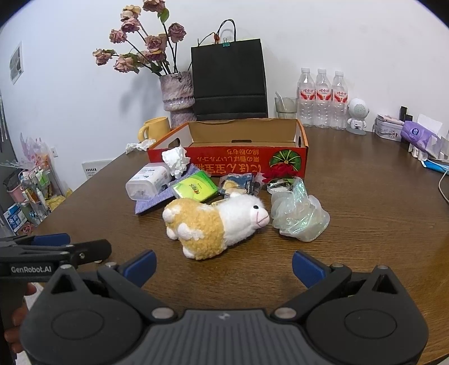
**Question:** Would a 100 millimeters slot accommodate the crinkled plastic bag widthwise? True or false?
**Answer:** True.

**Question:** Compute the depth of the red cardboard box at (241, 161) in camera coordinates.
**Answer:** About 388 millimeters.

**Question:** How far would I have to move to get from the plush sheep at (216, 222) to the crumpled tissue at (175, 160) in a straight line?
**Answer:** About 186 millimeters.

